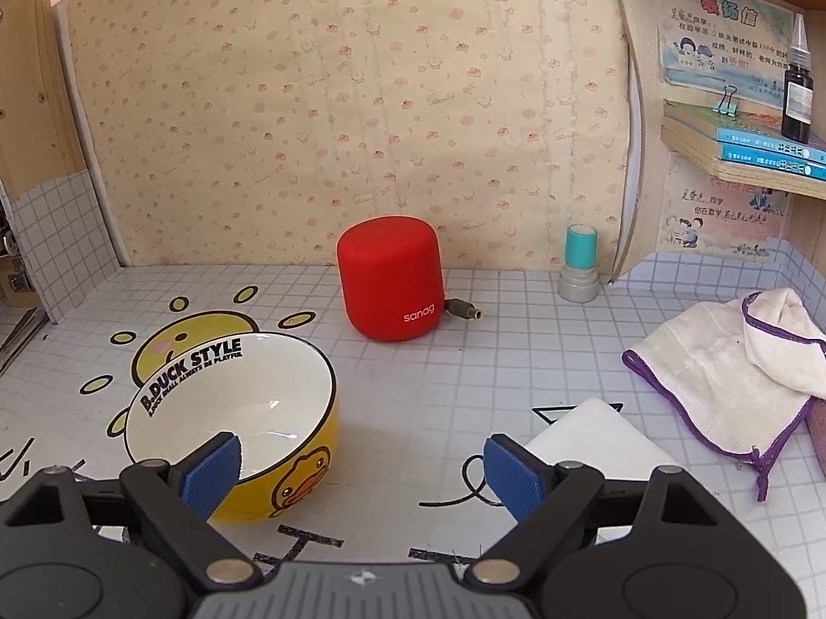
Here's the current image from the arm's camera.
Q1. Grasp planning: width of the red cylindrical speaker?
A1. 75 millimetres.

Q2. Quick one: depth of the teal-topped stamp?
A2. 357 millimetres.

